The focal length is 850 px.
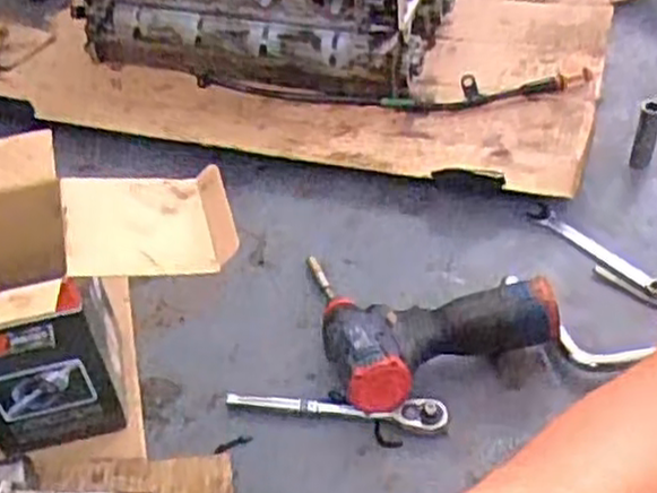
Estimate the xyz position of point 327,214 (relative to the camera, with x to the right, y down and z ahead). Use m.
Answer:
(-0.001, -0.036, 0.943)

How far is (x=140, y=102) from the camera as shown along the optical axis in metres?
1.121

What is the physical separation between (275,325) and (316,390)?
0.284 feet

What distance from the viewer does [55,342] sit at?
66.6 centimetres

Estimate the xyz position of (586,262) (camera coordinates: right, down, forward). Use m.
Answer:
(0.257, 0.016, 0.860)

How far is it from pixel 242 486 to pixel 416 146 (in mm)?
459

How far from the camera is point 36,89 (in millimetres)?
1148

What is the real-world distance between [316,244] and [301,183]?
0.087 meters

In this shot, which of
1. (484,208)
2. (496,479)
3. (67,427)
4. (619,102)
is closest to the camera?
(496,479)

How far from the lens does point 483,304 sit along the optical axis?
75.4 centimetres

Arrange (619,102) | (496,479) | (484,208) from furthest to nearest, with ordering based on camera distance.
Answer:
1. (619,102)
2. (484,208)
3. (496,479)

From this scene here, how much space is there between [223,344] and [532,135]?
1.474 ft

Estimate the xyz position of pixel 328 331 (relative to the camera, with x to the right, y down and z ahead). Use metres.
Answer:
(0.000, 0.080, 0.794)

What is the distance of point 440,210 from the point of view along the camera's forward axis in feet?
2.992

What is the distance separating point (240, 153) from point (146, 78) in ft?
0.974

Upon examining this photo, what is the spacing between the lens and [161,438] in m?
0.775

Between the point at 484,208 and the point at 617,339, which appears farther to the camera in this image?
the point at 484,208

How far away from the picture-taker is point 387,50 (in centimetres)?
103.5

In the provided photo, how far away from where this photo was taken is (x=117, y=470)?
73.2 cm

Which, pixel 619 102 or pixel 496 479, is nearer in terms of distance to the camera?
pixel 496 479

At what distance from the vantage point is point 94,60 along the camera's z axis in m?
1.190

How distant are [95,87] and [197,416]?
0.569m
